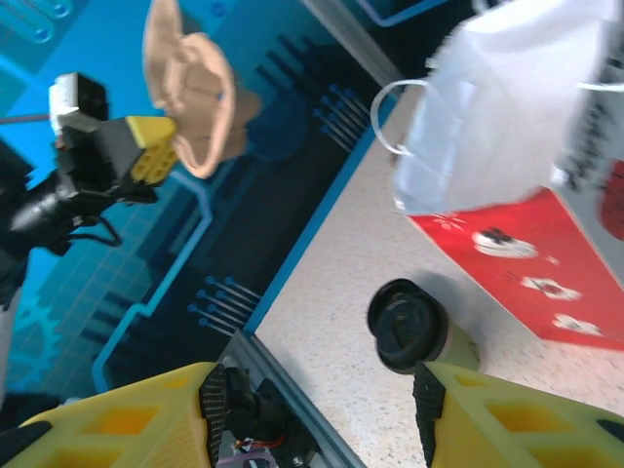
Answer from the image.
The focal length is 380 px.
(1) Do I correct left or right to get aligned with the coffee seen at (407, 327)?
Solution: right
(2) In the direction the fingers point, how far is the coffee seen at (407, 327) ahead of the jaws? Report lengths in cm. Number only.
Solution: 25
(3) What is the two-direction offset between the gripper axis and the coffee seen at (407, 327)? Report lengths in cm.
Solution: 10 to the right; 19 down
